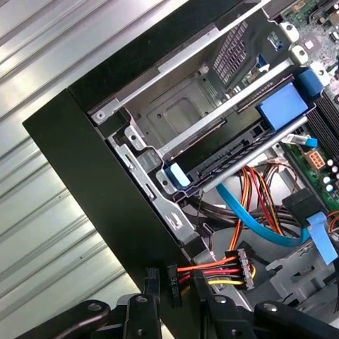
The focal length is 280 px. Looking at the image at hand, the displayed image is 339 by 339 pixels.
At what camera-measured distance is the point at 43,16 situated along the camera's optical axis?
1.111 feet

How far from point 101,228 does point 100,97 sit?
7.9cm

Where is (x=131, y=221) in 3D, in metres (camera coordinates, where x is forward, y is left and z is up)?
(0.167, 0.023, -0.031)

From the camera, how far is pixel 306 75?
0.590 feet

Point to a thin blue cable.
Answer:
(249, 221)

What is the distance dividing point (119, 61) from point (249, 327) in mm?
150

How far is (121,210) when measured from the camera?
167mm

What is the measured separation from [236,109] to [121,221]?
0.345 ft

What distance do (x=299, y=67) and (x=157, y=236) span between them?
0.144m

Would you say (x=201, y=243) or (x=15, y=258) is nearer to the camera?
(x=201, y=243)

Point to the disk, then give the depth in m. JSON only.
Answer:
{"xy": [229, 152], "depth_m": 0.189}

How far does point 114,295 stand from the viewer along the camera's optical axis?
340mm

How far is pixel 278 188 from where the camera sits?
33.7cm

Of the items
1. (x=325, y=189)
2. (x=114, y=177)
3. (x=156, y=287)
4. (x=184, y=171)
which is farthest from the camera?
(x=325, y=189)

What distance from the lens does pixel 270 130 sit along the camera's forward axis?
18.9cm

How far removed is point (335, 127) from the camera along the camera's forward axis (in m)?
0.322

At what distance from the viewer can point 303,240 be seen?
6.16 inches

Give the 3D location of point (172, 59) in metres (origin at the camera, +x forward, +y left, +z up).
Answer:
(0.173, -0.002, 0.068)

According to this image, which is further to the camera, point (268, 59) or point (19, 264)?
point (19, 264)
